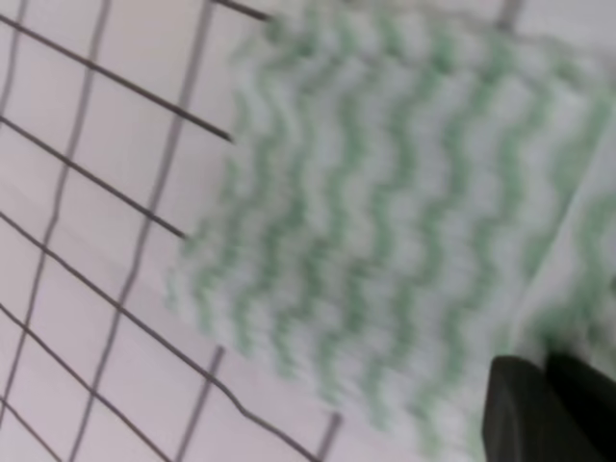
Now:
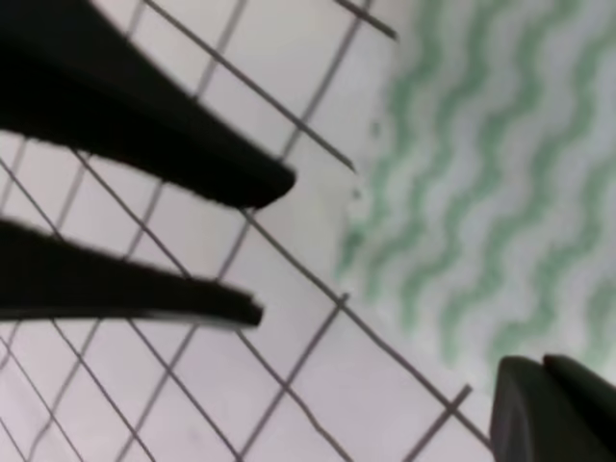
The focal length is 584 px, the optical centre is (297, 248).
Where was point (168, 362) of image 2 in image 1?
out of view
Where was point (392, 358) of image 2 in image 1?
[257, 423]
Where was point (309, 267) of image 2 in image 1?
[174, 348]
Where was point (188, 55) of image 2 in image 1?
[40, 168]
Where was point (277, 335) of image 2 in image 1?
[157, 418]
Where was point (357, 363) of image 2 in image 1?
[229, 433]
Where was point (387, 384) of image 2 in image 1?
[257, 448]
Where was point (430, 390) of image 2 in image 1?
[293, 447]
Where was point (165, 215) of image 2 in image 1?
[41, 319]
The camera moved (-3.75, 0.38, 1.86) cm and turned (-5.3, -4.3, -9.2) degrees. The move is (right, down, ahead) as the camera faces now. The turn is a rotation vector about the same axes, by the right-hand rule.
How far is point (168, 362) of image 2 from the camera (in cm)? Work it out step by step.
Same point in image 1: out of view, so can't triangulate
Depth: about 25.2 cm
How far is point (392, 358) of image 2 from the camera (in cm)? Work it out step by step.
Same point in image 1: (257, 423)
Lens distortion: small
Without the rotation = (257, 423) rotated by (5.3, 4.3, 9.2) degrees = (279, 360)
Disparity in x = 279 - 392 = -113 px
Pixels from centre = 279 - 297 = -18 px
Depth = (focal length * move right - pixels from centre * move ahead) / disparity = (584 * (-3.75) - (-18) * 1.86) / (-113) = (-2190 - (-33.48)) / (-113) = -2156.52 / (-113) = 19.1 cm
